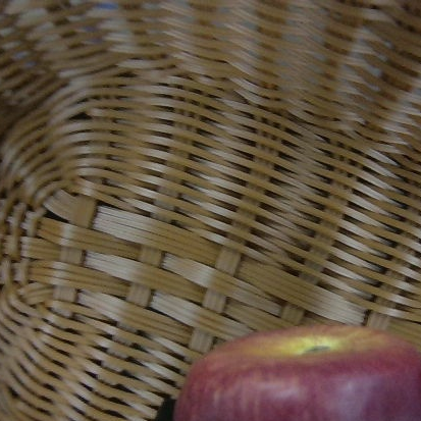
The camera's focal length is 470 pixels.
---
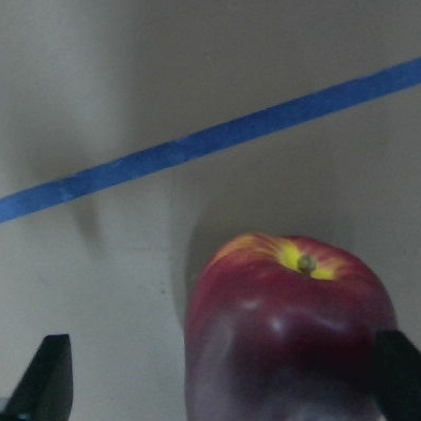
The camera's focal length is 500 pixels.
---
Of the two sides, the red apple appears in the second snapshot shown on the right.
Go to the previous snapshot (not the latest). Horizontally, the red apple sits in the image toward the right.
